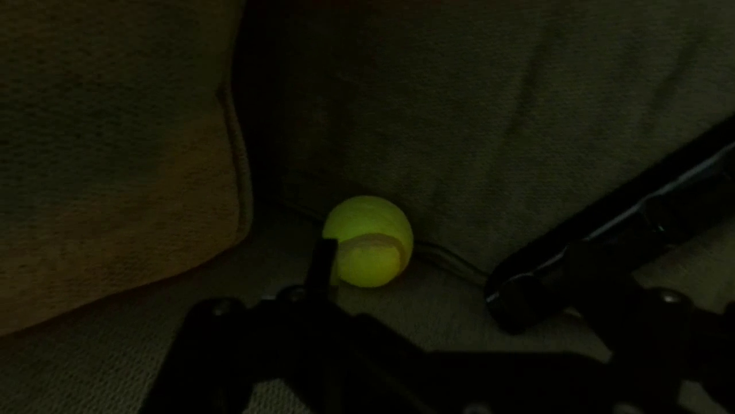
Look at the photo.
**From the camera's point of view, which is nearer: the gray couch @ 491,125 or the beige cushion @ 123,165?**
The beige cushion

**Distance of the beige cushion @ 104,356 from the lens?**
8.1 in

